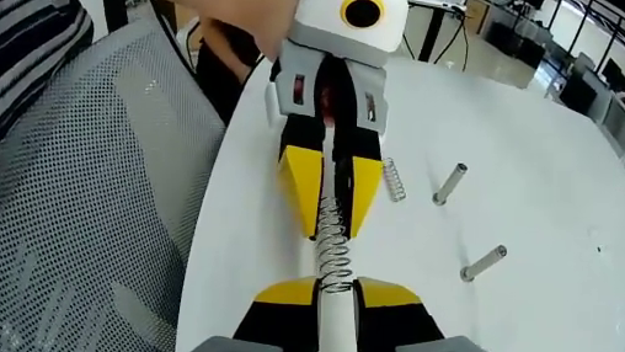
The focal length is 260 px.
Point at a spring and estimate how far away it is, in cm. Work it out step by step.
Location: (337, 254)
Edges: (317, 246), (346, 243)
Apparent size = √((346 - 317)² + (246 - 243)²) = 29 px
Physical size ≈ 1.7 cm
Distance = focal length × physical size / apparent size = 260 × 1.7 / 29 = 15.2 cm
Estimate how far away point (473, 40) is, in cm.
354.1
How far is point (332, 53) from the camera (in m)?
0.179
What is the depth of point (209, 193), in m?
0.250
